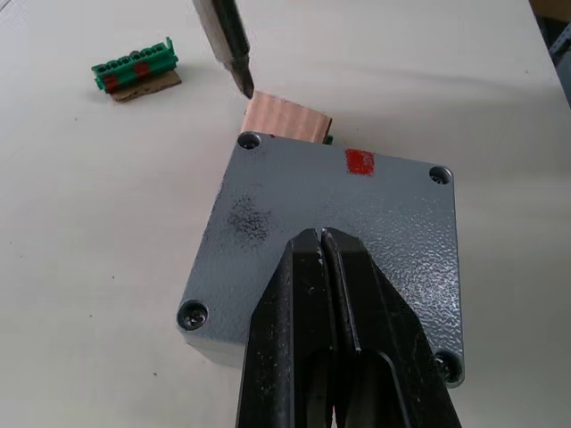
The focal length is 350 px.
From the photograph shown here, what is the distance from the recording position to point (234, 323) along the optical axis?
0.094 metres

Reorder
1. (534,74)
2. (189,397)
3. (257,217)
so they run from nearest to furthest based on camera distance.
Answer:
1. (257,217)
2. (189,397)
3. (534,74)

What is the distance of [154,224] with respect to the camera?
17.0 cm

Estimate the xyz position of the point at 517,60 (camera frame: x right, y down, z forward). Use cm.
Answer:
(17.0, -11.3, 25.7)

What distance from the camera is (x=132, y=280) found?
0.156m

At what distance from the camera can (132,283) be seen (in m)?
0.155

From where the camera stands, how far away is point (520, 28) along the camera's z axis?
27.8 centimetres

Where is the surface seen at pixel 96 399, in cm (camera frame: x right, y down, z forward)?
(-7.2, 7.1, 13.2)

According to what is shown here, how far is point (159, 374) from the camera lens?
0.138 metres

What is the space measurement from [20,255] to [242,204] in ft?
0.386

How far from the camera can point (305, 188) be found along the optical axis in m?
0.116

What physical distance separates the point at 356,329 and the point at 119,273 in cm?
13.0

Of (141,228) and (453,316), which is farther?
(141,228)

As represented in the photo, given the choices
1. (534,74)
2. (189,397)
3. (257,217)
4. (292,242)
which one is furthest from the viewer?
(534,74)

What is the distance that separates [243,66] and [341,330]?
8.1 cm

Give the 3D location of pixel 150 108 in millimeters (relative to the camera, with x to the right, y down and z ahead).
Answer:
(-81, -62, 207)

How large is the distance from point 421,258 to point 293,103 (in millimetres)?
110

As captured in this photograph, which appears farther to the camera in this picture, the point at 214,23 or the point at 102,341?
the point at 102,341

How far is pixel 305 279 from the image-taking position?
7.2 cm

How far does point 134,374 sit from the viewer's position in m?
0.137

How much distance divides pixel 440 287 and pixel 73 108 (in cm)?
21.3

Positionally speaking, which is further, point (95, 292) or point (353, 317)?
point (95, 292)

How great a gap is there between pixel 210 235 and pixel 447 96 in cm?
19.7
